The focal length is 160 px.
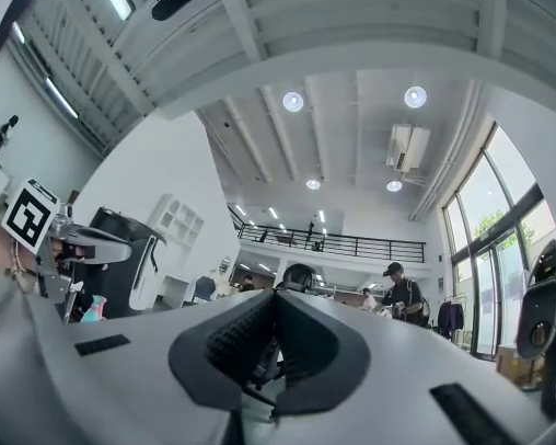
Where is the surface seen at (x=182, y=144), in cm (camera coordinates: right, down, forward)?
(-183.7, -146.4, 267.7)

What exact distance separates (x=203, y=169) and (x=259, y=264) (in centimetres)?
526.0

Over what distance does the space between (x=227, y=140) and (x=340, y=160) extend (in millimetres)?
4720

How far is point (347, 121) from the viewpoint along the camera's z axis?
4.439 m

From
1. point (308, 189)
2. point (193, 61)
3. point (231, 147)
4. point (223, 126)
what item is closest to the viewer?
point (193, 61)

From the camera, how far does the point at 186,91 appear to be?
4.262 ft

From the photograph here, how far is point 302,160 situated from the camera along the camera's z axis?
21.763 feet

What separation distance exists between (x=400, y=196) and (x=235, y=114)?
7.234 m

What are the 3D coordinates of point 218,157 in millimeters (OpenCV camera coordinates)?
(-2776, -2983, 7024)

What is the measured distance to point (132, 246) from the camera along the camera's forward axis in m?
1.260

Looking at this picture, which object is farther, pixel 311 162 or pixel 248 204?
pixel 248 204

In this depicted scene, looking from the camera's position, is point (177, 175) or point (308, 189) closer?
point (177, 175)

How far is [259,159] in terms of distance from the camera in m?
6.838

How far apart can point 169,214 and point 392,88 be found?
5.982m

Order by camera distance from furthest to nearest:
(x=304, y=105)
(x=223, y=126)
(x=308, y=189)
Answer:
(x=308, y=189) → (x=223, y=126) → (x=304, y=105)

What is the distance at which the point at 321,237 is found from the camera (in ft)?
21.901

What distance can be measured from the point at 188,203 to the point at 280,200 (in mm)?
4998

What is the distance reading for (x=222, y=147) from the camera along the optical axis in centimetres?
644.8

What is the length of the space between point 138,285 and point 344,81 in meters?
5.859

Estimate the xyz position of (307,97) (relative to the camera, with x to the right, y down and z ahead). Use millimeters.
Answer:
(873, -3709, 4077)

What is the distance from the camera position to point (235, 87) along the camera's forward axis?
3.809 feet

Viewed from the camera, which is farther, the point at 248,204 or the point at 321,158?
the point at 248,204

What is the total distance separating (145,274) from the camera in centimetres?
141.4
